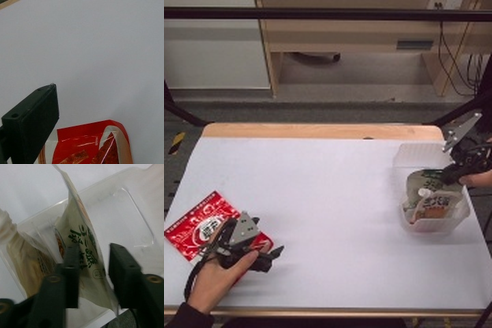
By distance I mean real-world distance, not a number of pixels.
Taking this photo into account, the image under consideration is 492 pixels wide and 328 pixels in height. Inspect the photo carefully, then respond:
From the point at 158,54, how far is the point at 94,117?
0.116m

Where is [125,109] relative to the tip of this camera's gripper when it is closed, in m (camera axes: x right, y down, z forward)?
(0.017, 0.021, 0.040)

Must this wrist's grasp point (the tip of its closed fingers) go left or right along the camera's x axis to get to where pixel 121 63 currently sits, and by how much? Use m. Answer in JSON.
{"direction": "right", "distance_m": 0.023}

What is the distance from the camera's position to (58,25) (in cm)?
26.8

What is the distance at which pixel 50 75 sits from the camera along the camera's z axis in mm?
203

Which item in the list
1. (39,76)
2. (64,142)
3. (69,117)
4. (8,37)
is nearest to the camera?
(64,142)

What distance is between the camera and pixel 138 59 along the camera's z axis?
18.3 centimetres

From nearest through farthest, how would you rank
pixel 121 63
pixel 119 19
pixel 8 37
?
pixel 121 63
pixel 119 19
pixel 8 37

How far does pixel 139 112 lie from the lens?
143mm

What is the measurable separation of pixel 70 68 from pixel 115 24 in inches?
4.21

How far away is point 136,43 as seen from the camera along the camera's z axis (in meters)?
0.200

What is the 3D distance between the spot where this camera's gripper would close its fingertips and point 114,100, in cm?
5.1

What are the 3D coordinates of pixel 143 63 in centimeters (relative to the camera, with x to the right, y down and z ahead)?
(7.8, -2.4, 17.7)

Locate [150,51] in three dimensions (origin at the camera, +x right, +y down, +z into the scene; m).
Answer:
(0.091, -0.041, 0.185)

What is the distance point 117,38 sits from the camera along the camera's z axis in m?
0.214

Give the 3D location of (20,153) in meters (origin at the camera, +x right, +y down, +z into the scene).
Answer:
(-0.026, 0.030, 0.068)

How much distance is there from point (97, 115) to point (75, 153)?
43mm

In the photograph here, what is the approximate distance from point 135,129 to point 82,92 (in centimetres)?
7.1

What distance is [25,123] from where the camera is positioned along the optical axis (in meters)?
0.067

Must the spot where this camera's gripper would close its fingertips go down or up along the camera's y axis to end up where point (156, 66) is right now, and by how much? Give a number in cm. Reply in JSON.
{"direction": "up", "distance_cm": 2.6}

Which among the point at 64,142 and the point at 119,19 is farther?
the point at 119,19

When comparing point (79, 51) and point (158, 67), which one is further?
point (79, 51)

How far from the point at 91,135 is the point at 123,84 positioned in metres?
0.069

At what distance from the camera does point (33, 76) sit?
0.210m

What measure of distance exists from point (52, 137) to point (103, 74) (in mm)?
90

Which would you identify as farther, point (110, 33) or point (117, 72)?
point (110, 33)

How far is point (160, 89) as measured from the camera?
15.1 cm
